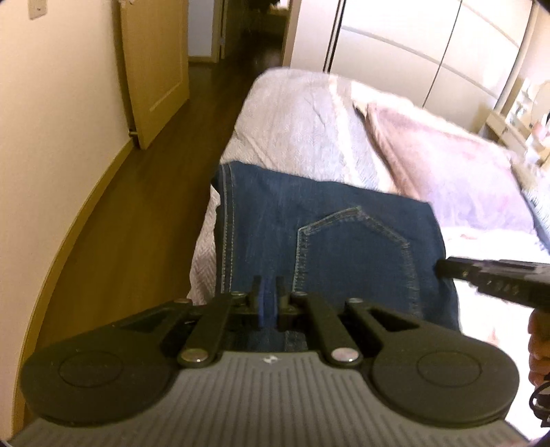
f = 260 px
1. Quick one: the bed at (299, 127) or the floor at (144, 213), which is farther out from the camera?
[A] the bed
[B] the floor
[B]
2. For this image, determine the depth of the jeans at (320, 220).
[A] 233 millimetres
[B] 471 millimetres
[A]
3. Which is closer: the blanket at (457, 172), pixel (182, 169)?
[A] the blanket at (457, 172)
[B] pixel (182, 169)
[A]
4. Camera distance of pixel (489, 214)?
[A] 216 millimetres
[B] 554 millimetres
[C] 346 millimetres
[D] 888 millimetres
[B]
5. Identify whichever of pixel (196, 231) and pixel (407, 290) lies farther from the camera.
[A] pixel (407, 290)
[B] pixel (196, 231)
[B]
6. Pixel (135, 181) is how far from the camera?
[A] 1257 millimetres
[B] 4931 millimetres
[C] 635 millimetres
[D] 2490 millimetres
[A]
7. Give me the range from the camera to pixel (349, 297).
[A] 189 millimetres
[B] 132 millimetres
[A]
